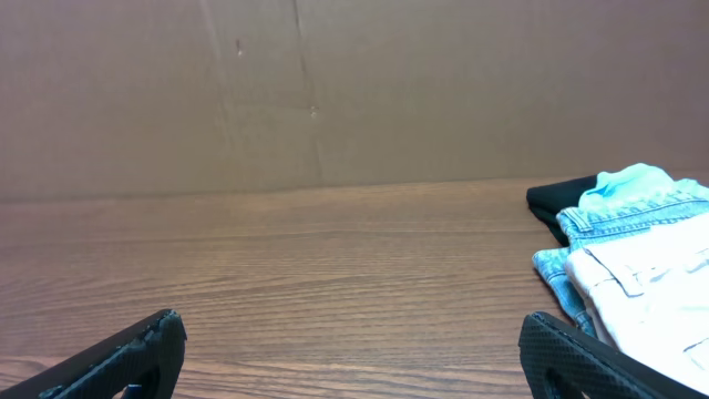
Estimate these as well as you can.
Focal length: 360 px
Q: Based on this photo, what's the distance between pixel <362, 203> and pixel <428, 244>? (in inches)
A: 6.1 inches
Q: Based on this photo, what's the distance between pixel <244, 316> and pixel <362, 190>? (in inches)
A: 12.5 inches
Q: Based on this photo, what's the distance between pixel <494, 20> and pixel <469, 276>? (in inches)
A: 14.7 inches
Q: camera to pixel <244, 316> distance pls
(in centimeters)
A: 36.8 centimeters
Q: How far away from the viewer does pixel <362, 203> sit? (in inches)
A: 22.6 inches
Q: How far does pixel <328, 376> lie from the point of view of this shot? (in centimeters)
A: 29.3 centimeters
